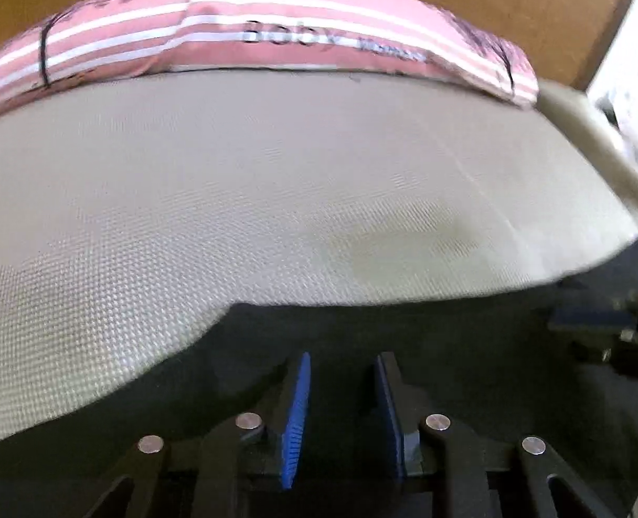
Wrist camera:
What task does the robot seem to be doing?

It seems to be handling a piece of black cloth lying on a beige surface.

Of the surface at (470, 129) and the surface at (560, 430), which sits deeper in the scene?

the surface at (470, 129)

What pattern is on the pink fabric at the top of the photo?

Stripes

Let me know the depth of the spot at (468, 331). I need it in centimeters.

15.1 cm

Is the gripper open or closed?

The gripper is open, with a gap between its two fingers.

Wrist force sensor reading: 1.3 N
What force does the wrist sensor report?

1.3 N

